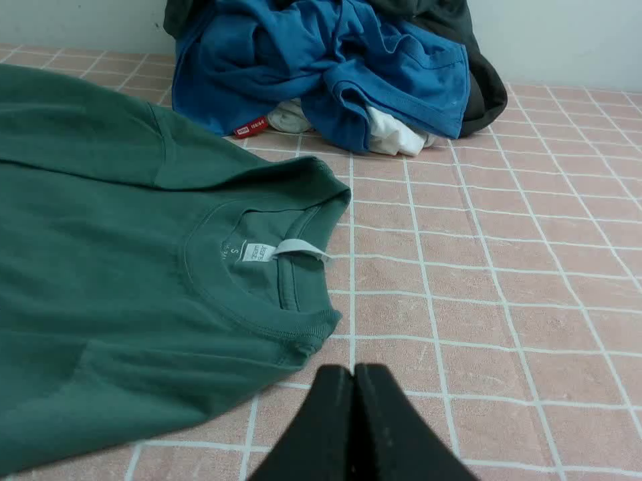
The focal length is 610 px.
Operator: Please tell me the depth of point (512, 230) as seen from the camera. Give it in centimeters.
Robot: Looks like 45.4 centimetres.
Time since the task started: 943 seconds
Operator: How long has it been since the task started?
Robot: It has been 943 seconds since the task started.
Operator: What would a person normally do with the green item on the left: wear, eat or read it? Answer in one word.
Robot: Wear
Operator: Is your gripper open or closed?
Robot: My gripper looks closed, with its dark fingers together.
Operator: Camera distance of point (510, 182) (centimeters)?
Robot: Roughly 52.2 centimetres.
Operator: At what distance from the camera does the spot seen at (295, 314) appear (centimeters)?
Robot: It's roughly 35.2 centimetres from the lens.
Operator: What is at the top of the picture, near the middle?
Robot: A pile of crumpled fabric
